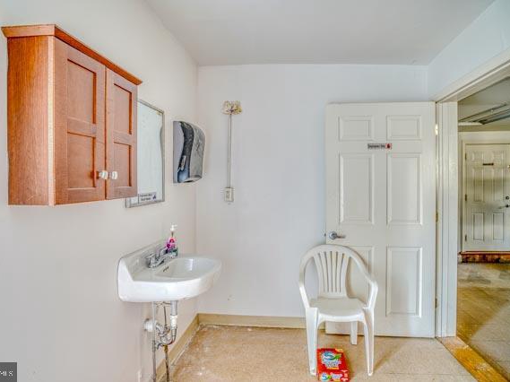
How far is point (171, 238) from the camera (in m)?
2.18
